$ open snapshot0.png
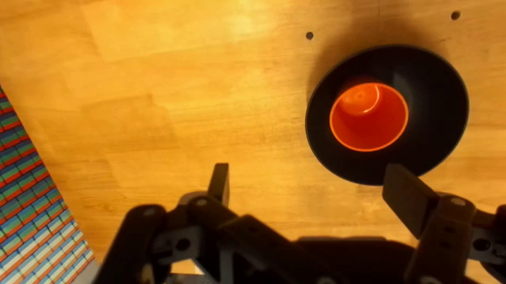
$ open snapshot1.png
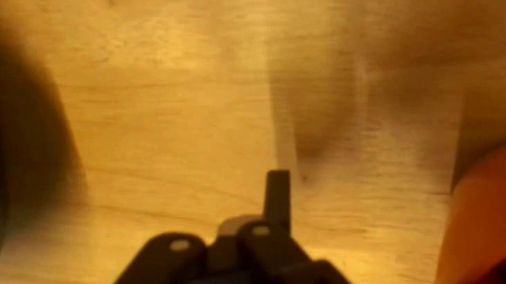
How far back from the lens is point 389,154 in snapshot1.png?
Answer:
18.0 centimetres
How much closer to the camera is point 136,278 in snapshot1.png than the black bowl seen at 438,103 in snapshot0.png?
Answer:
24.1 centimetres
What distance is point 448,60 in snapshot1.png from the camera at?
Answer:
15.8 centimetres
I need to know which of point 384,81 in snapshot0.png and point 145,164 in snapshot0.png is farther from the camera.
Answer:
point 145,164 in snapshot0.png
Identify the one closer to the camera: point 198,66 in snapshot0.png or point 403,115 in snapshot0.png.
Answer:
point 403,115 in snapshot0.png
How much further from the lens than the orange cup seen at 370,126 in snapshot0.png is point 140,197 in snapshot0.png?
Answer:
18.4 centimetres
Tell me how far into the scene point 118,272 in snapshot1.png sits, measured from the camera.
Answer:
25.2 centimetres
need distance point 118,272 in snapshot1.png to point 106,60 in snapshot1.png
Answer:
10.9 centimetres
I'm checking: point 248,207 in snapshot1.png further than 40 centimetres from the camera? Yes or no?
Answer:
no
